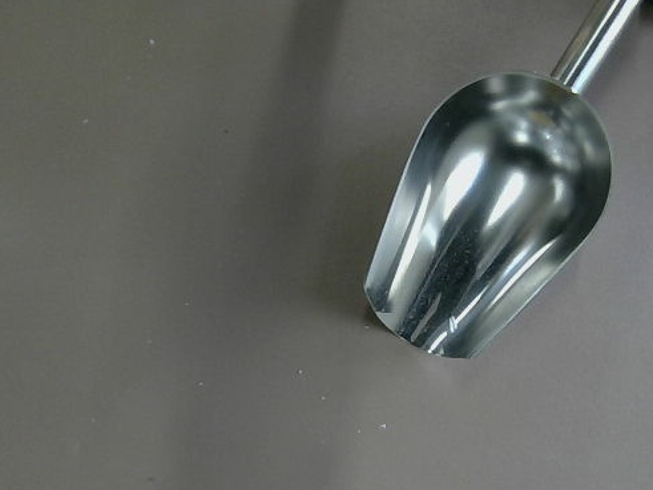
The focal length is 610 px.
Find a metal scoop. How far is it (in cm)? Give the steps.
Position in the image: (502, 195)
Endpoints: (422, 130), (606, 201)
Span in pixels = √((606 − 422)² + (201 − 130)²) = 197 px
Real span ≈ 9.5 cm
Distance = focal length × real span ÷ span in pixels = 610 × 9.5 ÷ 197 = 29.4 cm
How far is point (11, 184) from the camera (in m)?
0.337
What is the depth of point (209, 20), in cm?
34.0
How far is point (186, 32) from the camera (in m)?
0.339
